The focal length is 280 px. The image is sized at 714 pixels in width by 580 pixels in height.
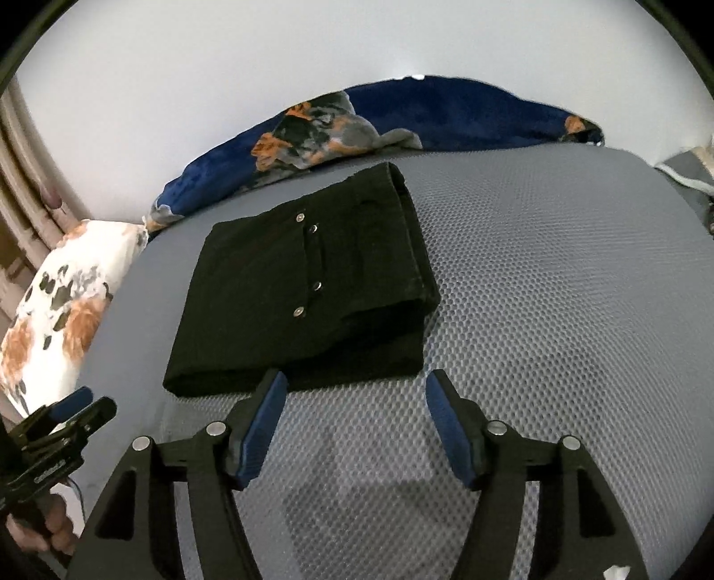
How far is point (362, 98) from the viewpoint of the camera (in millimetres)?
342

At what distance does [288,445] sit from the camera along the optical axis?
0.183 metres

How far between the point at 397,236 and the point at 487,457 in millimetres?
164

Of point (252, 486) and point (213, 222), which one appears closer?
point (252, 486)

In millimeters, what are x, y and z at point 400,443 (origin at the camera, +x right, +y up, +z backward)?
(30, -93, -166)

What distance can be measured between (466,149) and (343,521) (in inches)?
18.58

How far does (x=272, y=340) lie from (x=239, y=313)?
0.064m

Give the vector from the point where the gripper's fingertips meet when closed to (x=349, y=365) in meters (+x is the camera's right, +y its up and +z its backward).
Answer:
(-0.005, -0.007, -0.064)

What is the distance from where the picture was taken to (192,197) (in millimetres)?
474

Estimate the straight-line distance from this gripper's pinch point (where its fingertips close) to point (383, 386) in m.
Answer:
0.071

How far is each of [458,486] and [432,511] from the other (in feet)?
0.074

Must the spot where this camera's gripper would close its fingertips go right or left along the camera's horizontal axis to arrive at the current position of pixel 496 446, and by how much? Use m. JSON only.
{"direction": "right", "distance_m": 0.040}

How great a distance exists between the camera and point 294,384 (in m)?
0.205

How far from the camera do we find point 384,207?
215 millimetres

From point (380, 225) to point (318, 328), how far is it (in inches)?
3.69

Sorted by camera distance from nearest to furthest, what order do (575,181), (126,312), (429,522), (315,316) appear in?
1. (429,522)
2. (315,316)
3. (575,181)
4. (126,312)

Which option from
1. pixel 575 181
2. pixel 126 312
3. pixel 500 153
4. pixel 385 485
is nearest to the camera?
pixel 385 485

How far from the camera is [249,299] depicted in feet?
0.818

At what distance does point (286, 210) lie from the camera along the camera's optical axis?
0.931 ft

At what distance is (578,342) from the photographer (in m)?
0.160

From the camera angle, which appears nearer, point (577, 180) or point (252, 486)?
point (252, 486)

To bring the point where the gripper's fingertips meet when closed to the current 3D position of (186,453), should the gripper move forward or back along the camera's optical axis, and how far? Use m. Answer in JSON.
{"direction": "back", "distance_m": 0.064}

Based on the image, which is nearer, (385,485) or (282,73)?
(385,485)

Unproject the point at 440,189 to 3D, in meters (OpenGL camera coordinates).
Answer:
(0.106, 0.142, -0.311)

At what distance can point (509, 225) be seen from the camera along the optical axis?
0.805 ft

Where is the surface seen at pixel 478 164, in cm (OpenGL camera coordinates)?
(17.4, 19.8, -32.7)

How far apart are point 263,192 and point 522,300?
1.463ft
